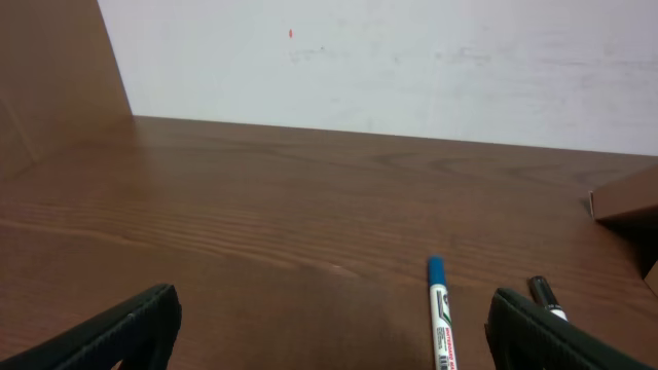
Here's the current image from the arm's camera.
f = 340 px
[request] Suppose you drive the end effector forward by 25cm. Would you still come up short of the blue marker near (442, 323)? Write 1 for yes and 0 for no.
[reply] 0
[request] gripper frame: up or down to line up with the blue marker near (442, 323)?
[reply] down
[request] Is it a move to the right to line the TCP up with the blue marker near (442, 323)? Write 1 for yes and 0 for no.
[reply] 1
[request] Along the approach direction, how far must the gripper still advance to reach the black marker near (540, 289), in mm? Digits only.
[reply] 157
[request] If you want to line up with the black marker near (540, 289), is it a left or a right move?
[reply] right
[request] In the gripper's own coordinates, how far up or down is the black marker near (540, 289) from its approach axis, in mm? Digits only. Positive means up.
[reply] -143
